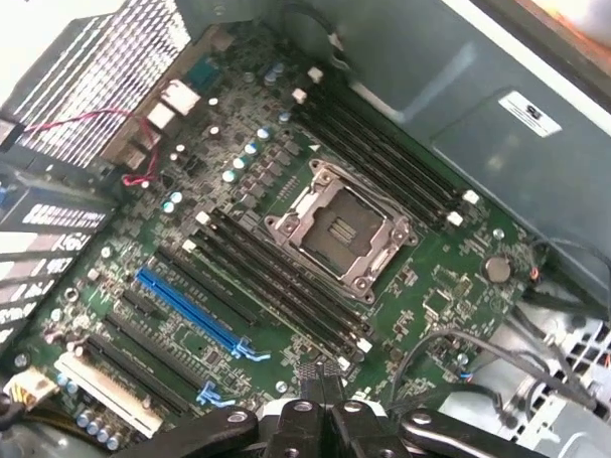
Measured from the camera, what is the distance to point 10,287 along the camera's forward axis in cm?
23.7

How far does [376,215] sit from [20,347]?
0.29 m

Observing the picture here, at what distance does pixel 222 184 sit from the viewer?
11.93 inches

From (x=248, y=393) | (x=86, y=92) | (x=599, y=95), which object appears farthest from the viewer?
(x=248, y=393)

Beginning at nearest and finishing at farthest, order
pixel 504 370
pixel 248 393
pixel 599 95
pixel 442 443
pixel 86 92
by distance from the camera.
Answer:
pixel 442 443, pixel 599 95, pixel 86 92, pixel 248 393, pixel 504 370

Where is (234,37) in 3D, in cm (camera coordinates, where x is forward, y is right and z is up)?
(28.5, -5.2, 13.9)

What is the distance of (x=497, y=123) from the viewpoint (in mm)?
229

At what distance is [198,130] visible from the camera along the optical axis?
303 millimetres

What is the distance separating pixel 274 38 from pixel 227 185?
122 mm

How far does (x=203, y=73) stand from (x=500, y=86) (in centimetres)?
20.7

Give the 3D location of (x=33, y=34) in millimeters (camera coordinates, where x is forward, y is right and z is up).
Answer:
(150, -105, 75)

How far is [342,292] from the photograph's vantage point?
0.30 m

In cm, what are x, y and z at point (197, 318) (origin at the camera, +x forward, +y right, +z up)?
(28.8, -7.9, -6.6)

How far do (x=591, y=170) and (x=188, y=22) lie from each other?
0.25 m

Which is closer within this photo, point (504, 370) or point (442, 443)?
point (442, 443)

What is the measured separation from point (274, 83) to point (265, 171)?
2.72 inches

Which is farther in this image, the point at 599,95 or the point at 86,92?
the point at 86,92

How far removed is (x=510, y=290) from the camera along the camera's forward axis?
0.31 meters

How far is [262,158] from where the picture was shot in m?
0.31

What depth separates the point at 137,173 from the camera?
0.29 m

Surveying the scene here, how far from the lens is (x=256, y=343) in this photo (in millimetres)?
300

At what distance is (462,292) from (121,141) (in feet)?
0.91
